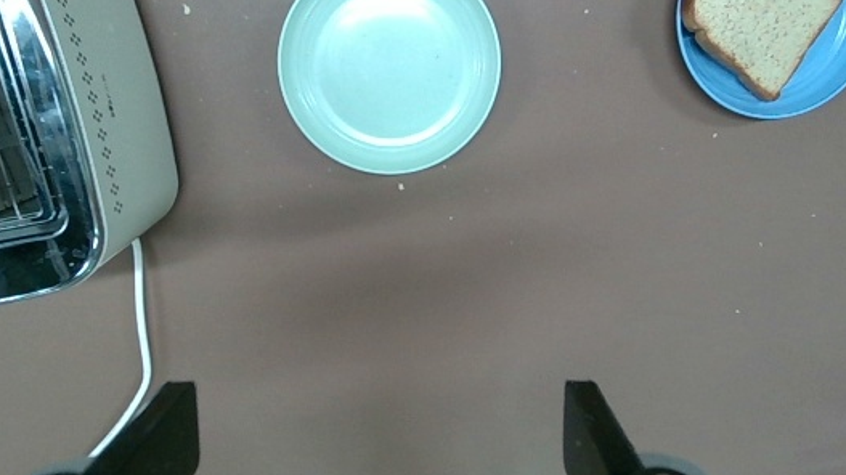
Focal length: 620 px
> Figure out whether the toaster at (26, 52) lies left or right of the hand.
Looks like left.
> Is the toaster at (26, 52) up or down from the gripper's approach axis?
Go up.
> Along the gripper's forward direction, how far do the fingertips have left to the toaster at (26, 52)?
About 9.0 inches along the axis.
